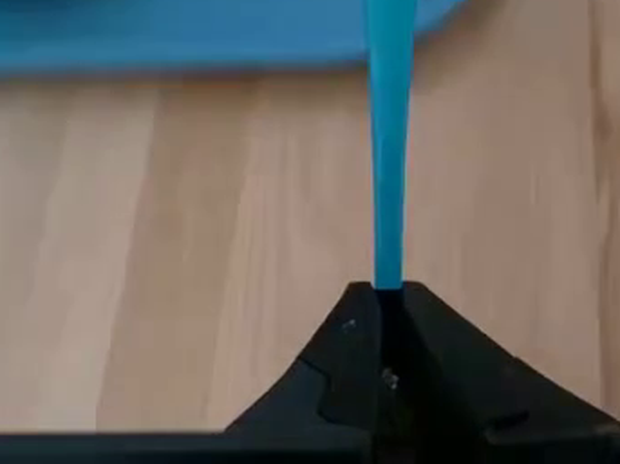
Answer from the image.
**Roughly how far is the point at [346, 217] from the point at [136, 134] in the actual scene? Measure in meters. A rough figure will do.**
0.11

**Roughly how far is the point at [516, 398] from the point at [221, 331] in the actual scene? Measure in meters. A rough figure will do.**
0.18

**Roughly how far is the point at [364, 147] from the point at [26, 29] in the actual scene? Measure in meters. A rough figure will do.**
0.19

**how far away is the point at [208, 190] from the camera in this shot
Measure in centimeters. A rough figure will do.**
25

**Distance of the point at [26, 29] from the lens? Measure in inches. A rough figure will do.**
12

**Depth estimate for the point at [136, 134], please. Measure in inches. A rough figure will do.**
11

